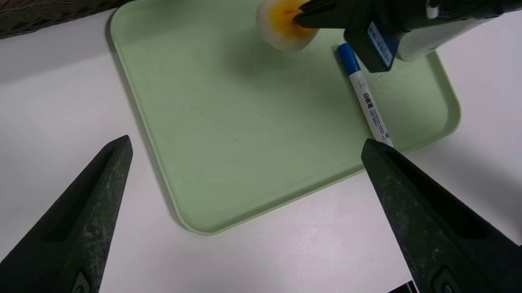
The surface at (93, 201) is 24 cm above the table.
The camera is 34 cm above the table.
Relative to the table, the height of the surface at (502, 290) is 28 cm.
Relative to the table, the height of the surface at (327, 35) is 0 cm.
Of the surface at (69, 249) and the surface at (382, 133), the surface at (69, 249) is higher.
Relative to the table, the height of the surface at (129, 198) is 0 cm.
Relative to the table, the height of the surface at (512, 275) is 28 cm.
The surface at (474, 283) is 28 cm above the table.
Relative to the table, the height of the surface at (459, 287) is 27 cm.
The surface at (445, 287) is 27 cm above the table.
